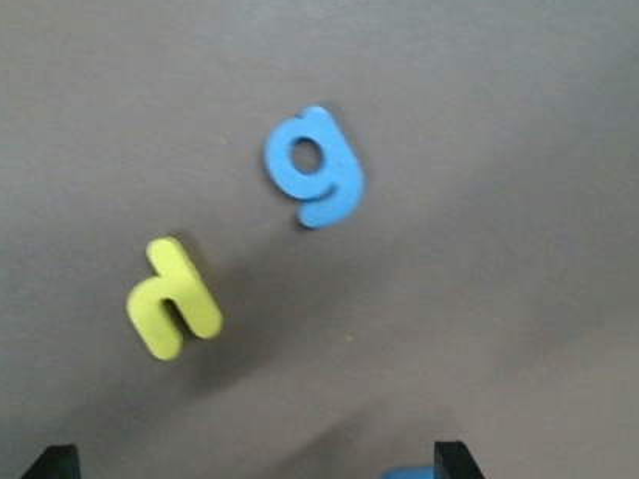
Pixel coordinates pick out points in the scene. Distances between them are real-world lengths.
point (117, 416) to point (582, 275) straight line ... 158 millimetres
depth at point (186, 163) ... 179 millimetres
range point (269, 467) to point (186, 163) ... 104 millimetres
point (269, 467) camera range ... 200 millimetres
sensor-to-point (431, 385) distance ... 200 millimetres
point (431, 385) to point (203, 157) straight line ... 104 millimetres
